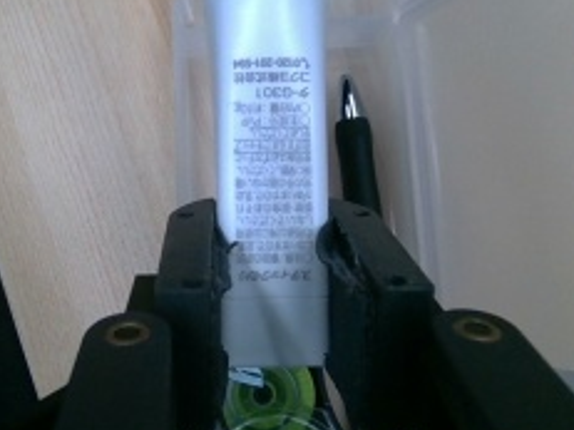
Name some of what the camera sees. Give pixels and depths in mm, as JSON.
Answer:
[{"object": "smooth white tube", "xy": [269, 93], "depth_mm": 93}]

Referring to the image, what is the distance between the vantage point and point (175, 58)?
7.41 inches

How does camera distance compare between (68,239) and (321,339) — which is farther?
(68,239)

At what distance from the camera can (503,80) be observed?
0.193 meters

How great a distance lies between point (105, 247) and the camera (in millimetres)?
179

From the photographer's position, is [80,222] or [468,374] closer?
[468,374]

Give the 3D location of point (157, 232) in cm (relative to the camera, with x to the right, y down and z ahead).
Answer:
(-4.4, 0.6, 18.1)

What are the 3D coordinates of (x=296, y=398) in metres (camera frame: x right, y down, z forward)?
(0.002, 0.046, 0.138)

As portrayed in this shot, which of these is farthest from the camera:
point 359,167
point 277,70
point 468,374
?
point 359,167

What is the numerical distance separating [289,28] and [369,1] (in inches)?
4.47

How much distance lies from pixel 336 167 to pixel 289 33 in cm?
9.5

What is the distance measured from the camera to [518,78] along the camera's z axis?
193mm

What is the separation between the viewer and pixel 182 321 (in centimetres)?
7.3

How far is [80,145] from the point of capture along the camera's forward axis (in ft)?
0.600

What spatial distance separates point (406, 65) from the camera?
0.192 meters

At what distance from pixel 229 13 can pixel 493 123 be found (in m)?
0.127

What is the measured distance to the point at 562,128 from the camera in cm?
19.2

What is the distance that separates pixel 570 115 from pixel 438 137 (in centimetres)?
4.4
